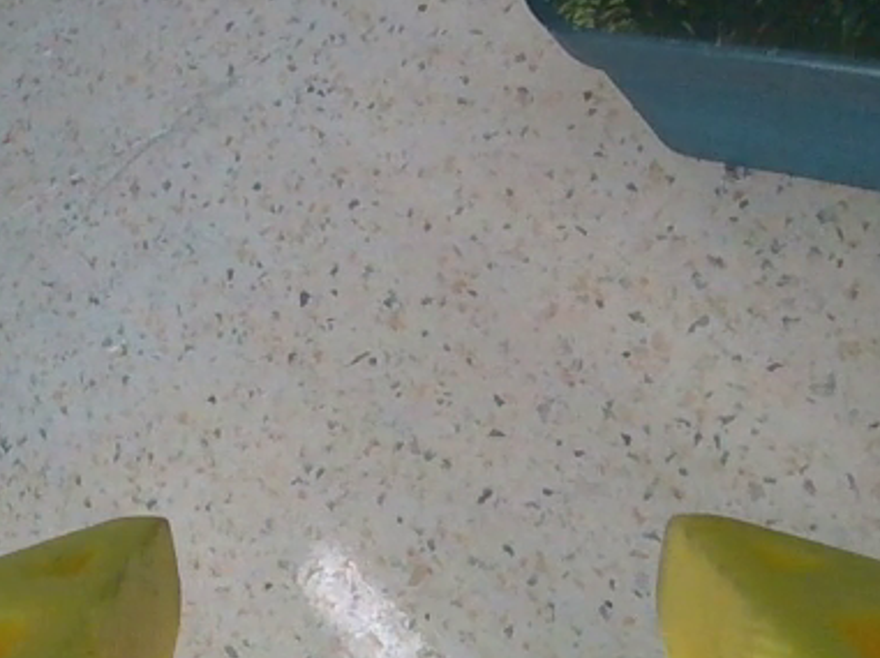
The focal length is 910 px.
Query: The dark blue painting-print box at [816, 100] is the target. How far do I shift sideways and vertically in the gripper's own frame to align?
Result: 5.9 centimetres to the right; 3.0 centimetres up
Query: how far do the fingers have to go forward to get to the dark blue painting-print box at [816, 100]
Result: 6.0 centimetres
